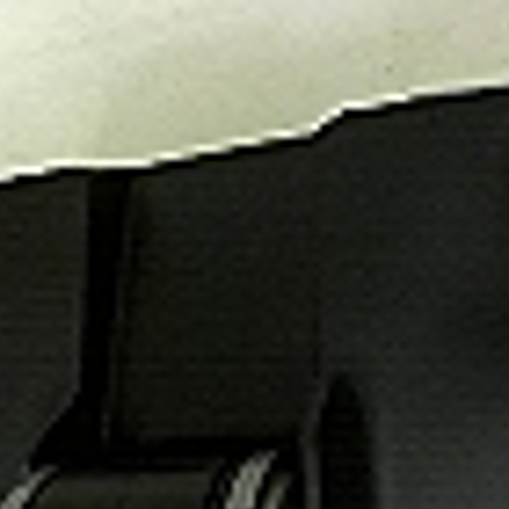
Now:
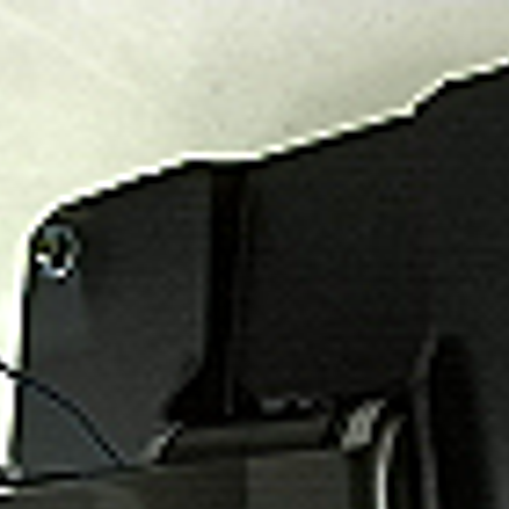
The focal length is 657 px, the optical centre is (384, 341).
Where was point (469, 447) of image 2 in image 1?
[357, 501]
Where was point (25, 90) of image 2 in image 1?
out of view
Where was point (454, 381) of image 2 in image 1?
[345, 432]
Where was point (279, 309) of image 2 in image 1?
[164, 334]
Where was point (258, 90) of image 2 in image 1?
[149, 73]
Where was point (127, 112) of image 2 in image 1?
out of view
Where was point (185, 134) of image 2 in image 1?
[66, 113]
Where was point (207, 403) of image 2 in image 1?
[80, 437]
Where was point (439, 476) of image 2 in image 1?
out of view
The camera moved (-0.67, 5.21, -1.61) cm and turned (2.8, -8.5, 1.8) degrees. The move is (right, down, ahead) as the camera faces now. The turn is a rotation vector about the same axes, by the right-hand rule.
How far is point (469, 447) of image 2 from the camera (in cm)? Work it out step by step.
Same point in image 1: (357, 501)
Lens distortion: small
With the camera's turn undone = (357, 501) rotated by (-2.8, 8.5, -1.8) degrees = (461, 536)
Shift in y = 536 - 447 = 89 px
Pixels from centre = 536 - 341 = 195 px
Depth = (focal length * move down - pixels from centre * move ahead) / shift = (657 * 5.21 - 195 * (-1.61)) / 89 = (3422.97 - (-313.95)) / 89 = 3736.92 / 89 = 42.0 cm
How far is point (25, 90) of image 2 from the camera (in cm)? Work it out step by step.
Same point in image 1: out of view, so can't triangulate
Depth by eye ~ 105.8 cm
